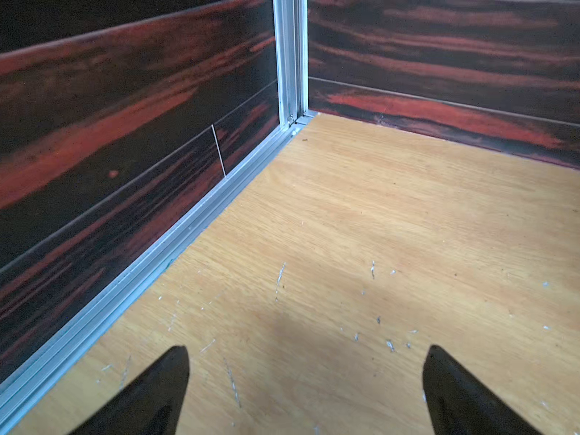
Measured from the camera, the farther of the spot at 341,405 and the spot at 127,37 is the spot at 127,37.
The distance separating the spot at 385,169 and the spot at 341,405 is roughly 0.254 meters.
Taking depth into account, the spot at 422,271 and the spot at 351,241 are 0.068 meters apart.
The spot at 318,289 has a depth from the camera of 0.211 meters.
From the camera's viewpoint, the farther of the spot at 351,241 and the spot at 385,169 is the spot at 385,169.
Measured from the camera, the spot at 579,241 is 0.227 meters away.
